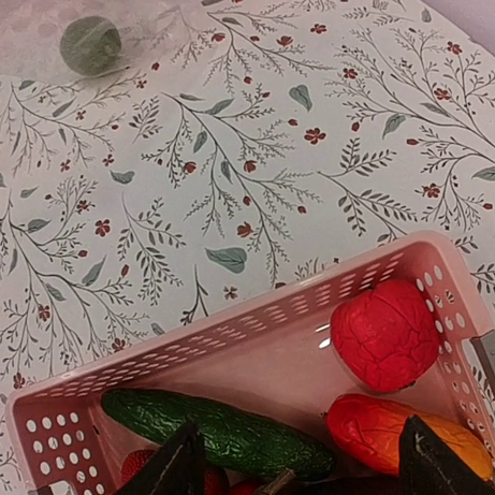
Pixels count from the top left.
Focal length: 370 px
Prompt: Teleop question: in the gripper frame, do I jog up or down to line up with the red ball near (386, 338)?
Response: down

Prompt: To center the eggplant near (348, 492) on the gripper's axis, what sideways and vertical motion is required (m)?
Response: right by 0.029, down by 0.116

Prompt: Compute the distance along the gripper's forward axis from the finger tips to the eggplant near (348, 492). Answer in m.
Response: 0.038

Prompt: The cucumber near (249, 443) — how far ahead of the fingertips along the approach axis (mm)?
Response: 68

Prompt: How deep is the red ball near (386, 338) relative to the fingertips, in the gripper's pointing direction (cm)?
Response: 9.0

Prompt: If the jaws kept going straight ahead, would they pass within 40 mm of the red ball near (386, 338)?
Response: No.

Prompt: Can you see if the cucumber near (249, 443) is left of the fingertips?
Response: Yes.

